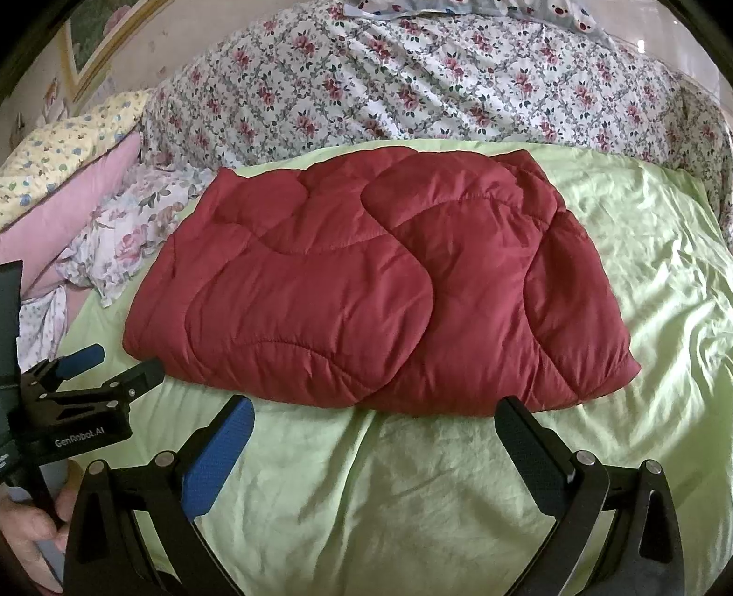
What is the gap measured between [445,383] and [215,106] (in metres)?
0.712

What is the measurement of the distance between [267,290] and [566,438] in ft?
0.787

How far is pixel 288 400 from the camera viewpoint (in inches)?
8.04

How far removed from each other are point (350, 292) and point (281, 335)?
0.174 ft

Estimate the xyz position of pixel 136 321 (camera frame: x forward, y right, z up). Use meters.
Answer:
(0.239, -0.254, -0.021)

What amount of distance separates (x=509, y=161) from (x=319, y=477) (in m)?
0.374

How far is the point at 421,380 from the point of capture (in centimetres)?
15.8

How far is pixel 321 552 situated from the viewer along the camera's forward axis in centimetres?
14.6

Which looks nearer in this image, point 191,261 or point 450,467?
point 450,467

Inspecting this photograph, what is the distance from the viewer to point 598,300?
0.141 meters

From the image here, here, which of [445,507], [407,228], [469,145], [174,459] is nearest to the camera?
[174,459]

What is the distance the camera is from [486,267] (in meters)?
0.175

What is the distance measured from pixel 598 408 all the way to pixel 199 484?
0.793 feet

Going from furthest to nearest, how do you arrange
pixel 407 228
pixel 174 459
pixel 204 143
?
pixel 204 143, pixel 407 228, pixel 174 459

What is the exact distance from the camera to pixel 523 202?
22.5 centimetres

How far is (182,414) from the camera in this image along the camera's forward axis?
0.795 ft

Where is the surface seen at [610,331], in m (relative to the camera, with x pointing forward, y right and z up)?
(0.127, 0.150, -0.019)

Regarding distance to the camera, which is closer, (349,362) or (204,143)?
(349,362)

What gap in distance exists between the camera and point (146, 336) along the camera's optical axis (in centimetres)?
22.5

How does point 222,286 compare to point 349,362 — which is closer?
point 349,362

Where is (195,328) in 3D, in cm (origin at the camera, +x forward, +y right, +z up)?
(20.5, -14.1, -2.3)

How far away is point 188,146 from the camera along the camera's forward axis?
1.856 feet

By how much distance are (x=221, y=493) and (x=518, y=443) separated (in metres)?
0.244
